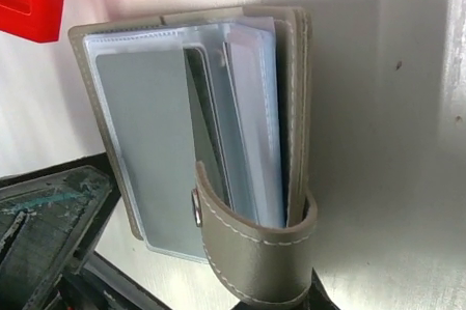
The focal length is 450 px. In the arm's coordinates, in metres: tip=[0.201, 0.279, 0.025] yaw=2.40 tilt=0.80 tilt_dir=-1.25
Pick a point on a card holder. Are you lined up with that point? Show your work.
Card holder: pixel (256, 254)
Going straight down, the gripper lands at: (327, 244)
Gap right in the image: about 0.019 m (as if seen from straight overhead; perspective puts the point's pixel left of the landing spot)
Gap up in the image: about 0.031 m (as if seen from straight overhead; perspective puts the point's pixel below the landing spot)
Image right, in the arm's axes = (cos(yaw), sin(yaw)) = (cos(2.40), sin(2.40)) = (-0.737, 0.675)
Image up, in the arm's axes = (-sin(yaw), cos(yaw)) = (-0.675, -0.737)
Move = gap right * image right + gap up * image up = 0.019 * (-0.737, 0.675) + 0.031 * (-0.675, -0.737) = (-0.035, -0.010) m
Goal = tip + move = (0.201, 0.279) + (-0.035, -0.010) = (0.166, 0.269) m
Distance to move = sqrt((-0.035)^2 + (-0.010)^2) = 0.036 m
Lined up (within 0.02 m)? 0.036 >= 0.02, so no
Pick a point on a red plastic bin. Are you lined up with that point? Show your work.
Red plastic bin: pixel (8, 0)
Going straight down, the gripper lands at: (327, 244)
Gap right in the image: about -0.125 m
Gap up in the image: about 0.076 m
Image right, in the arm's axes = (cos(yaw), sin(yaw)) = (cos(2.40), sin(2.40)) = (-0.737, 0.675)
Image up, in the arm's axes = (-sin(yaw), cos(yaw)) = (-0.675, -0.737)
Move = gap right * image right + gap up * image up = -0.125 * (-0.737, 0.675) + 0.076 * (-0.675, -0.737) = (0.041, -0.140) m
Goal = tip + move = (0.201, 0.279) + (0.041, -0.140) = (0.242, 0.139) m
Distance to move = sqrt(0.041^2 + (-0.140)^2) = 0.146 m
Lined up (within 0.02 m)? 0.146 >= 0.02, so no
